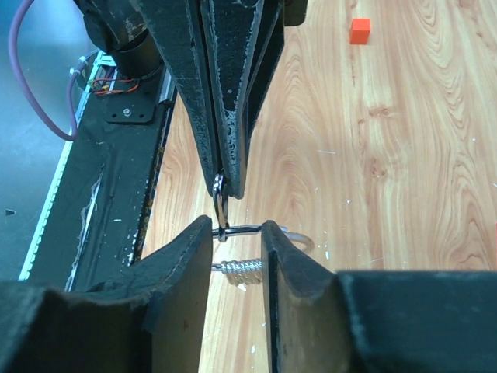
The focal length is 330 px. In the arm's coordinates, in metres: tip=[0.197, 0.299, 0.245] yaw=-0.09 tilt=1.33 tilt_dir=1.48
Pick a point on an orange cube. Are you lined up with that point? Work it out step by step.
Orange cube: at (360, 25)
Where the gripper would land if lowered vertically: (251, 296)
Gap right in the image ≈ 0.162 m
Gap up in the image ≈ 0.370 m
Image right, in the arm's axes = (cos(yaw), sin(yaw)) = (cos(-0.09), sin(-0.09)) = (0.996, -0.090)
Image up, in the arm's axes = (-sin(yaw), cos(yaw)) = (0.090, 0.996)
Move = gap right × image right + gap up × image up = 0.162 × (0.996, -0.090) + 0.370 × (0.090, 0.996) = (0.195, 0.354) m
Goal = tip + move = (0.197, 0.299) + (0.195, 0.354) = (0.392, 0.653) m
Length of the move = √(0.195² + 0.354²) = 0.404 m
Lined up (within 0.02 m)? 0.404 ≥ 0.02, so no
